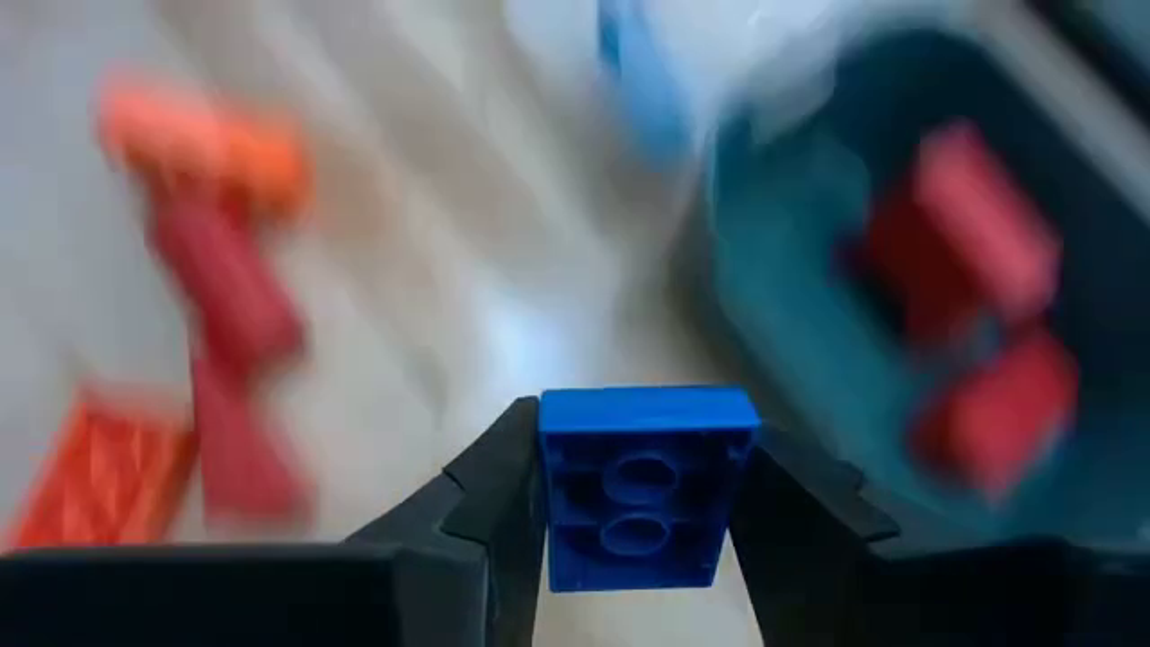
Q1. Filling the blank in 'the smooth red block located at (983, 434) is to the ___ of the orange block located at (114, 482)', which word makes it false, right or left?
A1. Left

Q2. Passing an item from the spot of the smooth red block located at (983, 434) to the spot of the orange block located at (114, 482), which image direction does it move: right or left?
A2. Left

